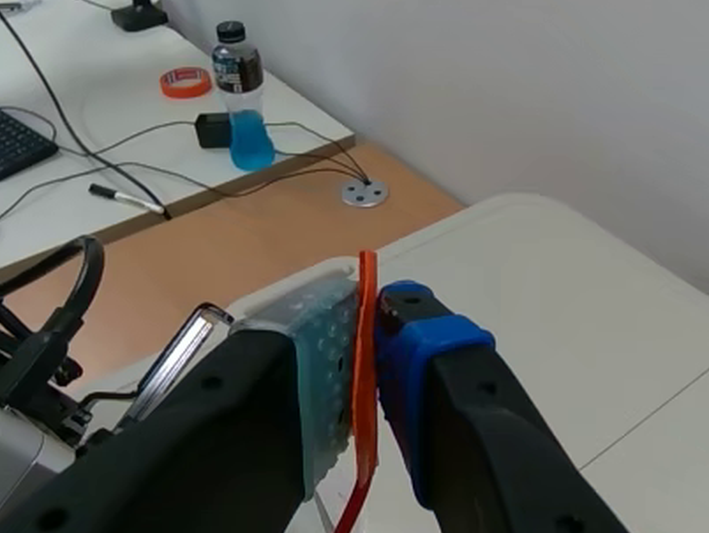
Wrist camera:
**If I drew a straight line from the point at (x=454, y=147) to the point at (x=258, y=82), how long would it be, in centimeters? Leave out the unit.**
30.8

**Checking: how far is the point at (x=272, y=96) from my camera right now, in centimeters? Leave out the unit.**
131.2

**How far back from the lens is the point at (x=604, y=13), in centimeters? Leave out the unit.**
69.4

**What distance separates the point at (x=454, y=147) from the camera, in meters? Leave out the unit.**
1.005

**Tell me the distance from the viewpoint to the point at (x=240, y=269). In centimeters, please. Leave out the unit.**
96.3

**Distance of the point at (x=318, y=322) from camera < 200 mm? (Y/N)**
Y

